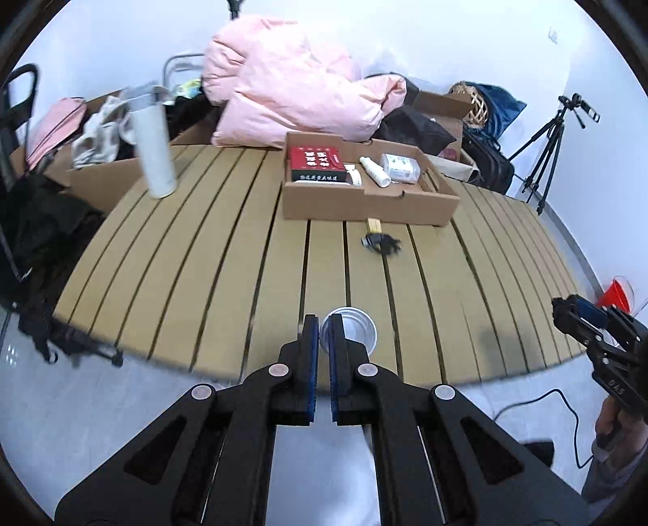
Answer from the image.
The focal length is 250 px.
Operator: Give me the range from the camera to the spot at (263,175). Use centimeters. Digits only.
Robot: 47.5
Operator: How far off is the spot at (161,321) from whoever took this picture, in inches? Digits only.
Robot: 10.2
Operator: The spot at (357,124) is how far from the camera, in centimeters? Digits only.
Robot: 51.9
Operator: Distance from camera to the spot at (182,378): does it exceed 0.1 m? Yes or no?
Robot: yes
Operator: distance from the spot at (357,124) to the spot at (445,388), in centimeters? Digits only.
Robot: 57.7
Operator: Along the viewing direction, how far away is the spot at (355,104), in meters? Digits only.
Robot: 0.492
